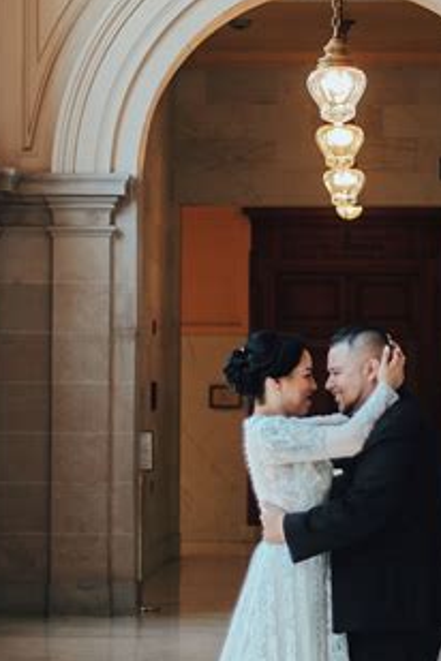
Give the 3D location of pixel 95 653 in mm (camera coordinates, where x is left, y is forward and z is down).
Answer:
(728, 13283, 1883)

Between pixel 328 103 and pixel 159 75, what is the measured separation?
3.60 meters

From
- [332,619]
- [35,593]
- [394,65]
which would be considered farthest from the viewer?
[394,65]

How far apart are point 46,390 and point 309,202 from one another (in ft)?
19.8

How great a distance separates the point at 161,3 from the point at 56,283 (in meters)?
2.08

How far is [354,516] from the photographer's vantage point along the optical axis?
22.1 feet

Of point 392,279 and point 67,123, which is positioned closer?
point 67,123

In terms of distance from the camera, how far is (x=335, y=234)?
77.4 ft

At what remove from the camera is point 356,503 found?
266 inches

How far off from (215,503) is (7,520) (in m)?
8.22

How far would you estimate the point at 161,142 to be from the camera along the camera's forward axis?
66.9 ft

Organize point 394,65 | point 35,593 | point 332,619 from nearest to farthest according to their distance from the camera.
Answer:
point 332,619 → point 35,593 → point 394,65

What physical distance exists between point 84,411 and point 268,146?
6303 mm

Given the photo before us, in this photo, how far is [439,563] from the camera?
693 centimetres

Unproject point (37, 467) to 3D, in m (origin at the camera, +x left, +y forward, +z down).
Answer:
(1.25, 15.50, 0.93)

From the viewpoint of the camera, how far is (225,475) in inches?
930

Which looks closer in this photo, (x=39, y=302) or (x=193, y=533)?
(x=39, y=302)

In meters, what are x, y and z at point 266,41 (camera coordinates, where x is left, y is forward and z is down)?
(-0.42, 20.74, -2.68)

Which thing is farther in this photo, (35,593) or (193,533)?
(193,533)

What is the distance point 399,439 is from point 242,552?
49.3 feet

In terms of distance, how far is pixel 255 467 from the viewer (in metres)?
6.91

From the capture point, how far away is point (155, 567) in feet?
63.9

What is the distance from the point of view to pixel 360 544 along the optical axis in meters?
6.84
